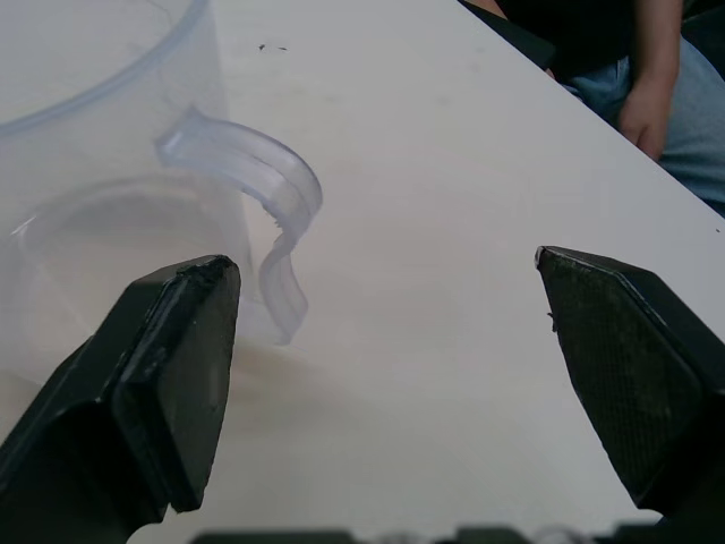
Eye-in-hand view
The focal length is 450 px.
Question: Depth of the spot at 606,87 minus depth of the spot at 557,273?
A) 121 cm
B) 62 cm
Answer: B

Question: Could you figure out which of the spot at 164,507 and the spot at 278,68 is farther away?
A) the spot at 278,68
B) the spot at 164,507
Answer: A

Question: How far into the scene is the spot at 164,464, counting from the camera?
A) 6 cm
B) 19 cm
C) 4 cm
D) 11 cm
Answer: A

Question: The spot at 278,68 and the spot at 164,464: distance?
A) 50 cm
B) 23 cm
Answer: B

Question: What is the direct line distance between the spot at 164,507 and the spot at 557,273?
A) 14 cm
B) 8 cm
Answer: B

Question: Determine the additional camera distance of the spot at 605,261 over the spot at 109,500. Roughly is fine.
Answer: 2 cm

